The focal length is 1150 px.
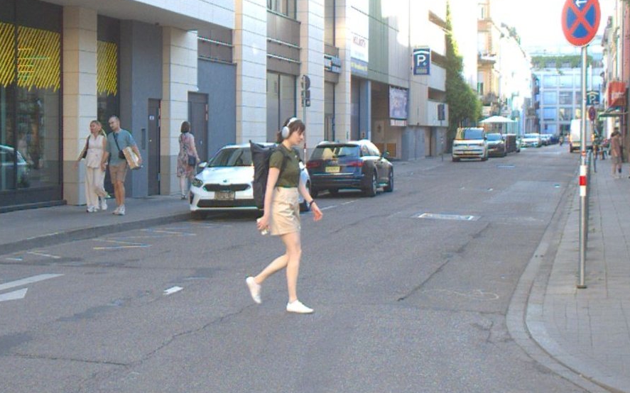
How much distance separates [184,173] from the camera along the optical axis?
26571 mm

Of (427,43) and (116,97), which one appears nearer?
(116,97)

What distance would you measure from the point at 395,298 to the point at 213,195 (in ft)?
33.5

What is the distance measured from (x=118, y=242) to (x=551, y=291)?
786 centimetres

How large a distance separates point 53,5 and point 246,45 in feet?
40.5

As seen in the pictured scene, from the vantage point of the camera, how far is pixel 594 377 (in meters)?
8.51

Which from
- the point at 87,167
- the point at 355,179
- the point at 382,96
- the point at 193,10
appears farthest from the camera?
the point at 382,96

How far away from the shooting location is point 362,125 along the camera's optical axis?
5465cm

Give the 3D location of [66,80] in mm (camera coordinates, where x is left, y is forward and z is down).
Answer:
(4991, 22648, -2217)

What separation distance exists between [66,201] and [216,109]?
357 inches

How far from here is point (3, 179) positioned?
83.5 ft

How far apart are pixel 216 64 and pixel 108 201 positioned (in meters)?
10.4

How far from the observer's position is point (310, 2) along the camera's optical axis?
135ft

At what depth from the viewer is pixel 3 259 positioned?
1513cm

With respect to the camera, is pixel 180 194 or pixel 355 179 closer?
pixel 180 194

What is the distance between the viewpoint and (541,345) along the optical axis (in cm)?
963

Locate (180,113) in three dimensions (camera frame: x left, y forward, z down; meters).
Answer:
(3.27, 27.78, -1.92)

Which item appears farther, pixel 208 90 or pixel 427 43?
pixel 427 43

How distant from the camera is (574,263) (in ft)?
48.7

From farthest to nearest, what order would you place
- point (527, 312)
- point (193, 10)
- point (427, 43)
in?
point (427, 43)
point (193, 10)
point (527, 312)

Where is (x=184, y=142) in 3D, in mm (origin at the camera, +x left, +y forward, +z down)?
(3043, 26618, -1200)

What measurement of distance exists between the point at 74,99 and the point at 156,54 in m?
4.43

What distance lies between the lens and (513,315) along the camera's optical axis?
11.2 m
